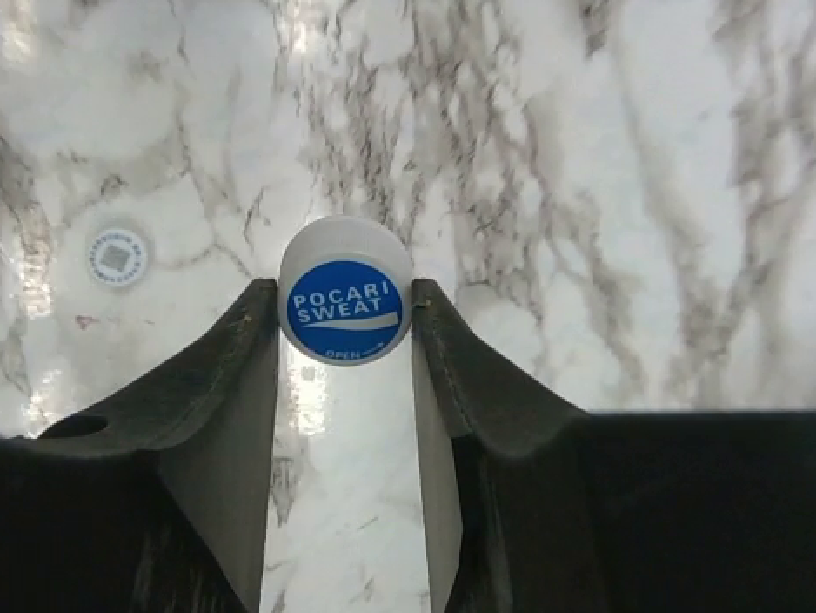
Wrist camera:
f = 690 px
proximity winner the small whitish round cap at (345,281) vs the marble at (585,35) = The small whitish round cap
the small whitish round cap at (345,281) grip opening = 0.026 meters
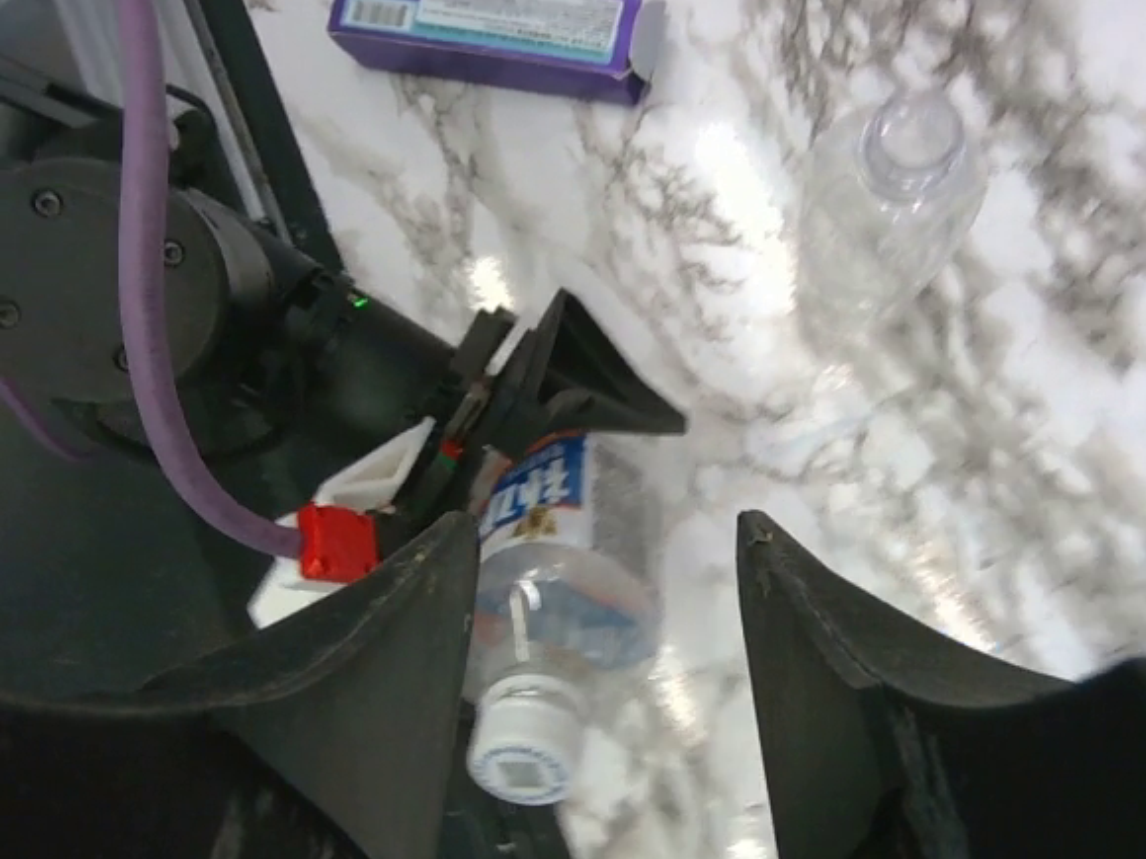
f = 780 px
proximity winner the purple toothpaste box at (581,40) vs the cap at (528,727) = The cap
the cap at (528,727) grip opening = 0.029 meters
